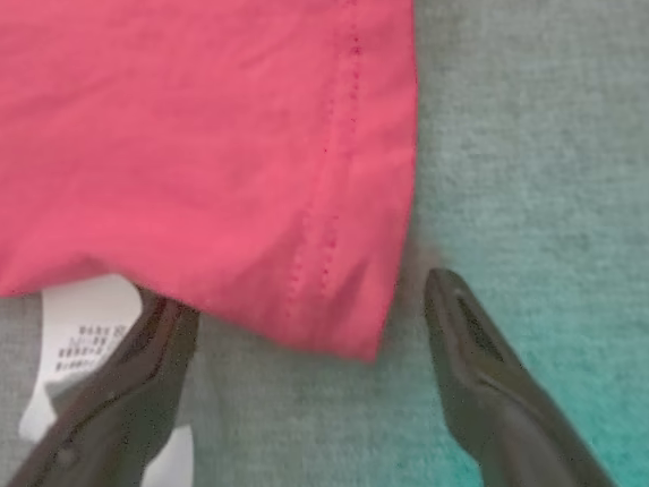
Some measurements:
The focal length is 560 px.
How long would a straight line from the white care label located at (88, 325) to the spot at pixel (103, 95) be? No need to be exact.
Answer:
about 5 centimeters
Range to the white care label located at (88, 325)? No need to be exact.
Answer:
about 11 centimeters
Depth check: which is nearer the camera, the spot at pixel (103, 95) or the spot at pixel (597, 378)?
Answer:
the spot at pixel (597, 378)
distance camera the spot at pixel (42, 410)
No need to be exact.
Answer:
about 11 centimeters
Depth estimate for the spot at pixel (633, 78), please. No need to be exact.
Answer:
about 10 centimeters
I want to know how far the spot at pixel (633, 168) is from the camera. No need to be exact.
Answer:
about 10 centimeters
